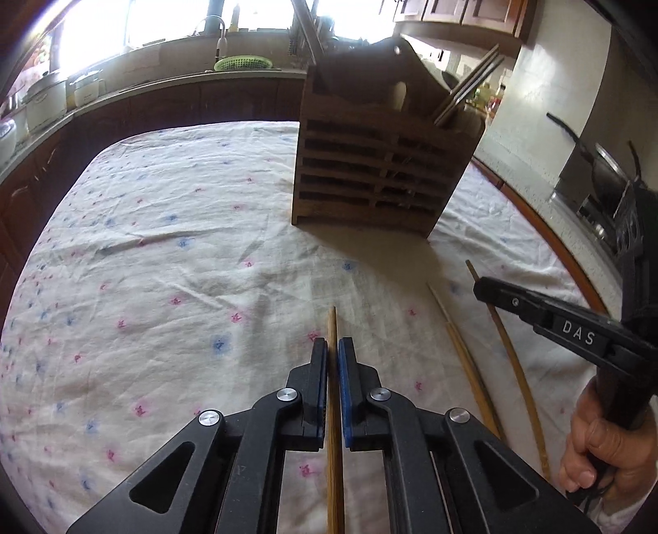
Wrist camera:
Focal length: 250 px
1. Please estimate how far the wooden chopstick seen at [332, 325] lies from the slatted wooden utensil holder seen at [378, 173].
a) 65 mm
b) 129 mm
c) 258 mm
b) 129 mm
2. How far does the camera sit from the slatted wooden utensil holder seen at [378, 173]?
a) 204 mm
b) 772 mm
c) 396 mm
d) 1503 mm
a) 204 mm
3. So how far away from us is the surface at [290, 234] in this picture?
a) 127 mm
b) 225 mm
b) 225 mm
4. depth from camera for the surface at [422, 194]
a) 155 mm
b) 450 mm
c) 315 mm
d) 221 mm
d) 221 mm
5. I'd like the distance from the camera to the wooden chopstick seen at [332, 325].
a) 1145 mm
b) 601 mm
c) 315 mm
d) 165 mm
d) 165 mm
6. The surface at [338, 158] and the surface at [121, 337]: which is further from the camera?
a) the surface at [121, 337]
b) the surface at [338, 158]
b) the surface at [338, 158]
